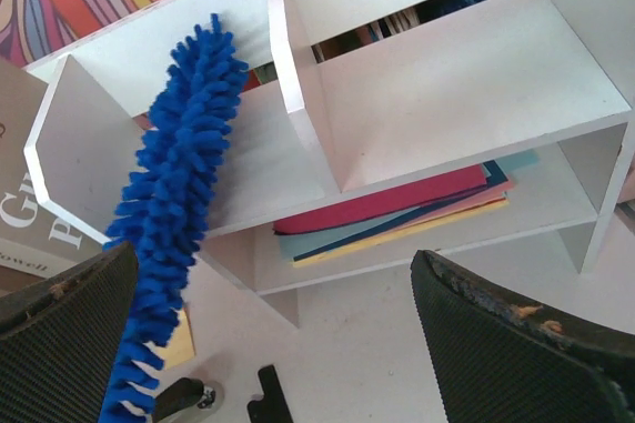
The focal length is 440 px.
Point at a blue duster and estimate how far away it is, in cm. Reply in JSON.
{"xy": [162, 211], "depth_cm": 27.4}
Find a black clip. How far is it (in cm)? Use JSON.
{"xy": [269, 412], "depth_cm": 49.8}
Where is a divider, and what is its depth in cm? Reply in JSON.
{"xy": [295, 64], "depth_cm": 25.2}
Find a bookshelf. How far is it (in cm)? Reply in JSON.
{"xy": [527, 68], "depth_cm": 30.6}
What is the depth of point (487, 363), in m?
0.097
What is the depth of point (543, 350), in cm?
7.7
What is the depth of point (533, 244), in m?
0.485
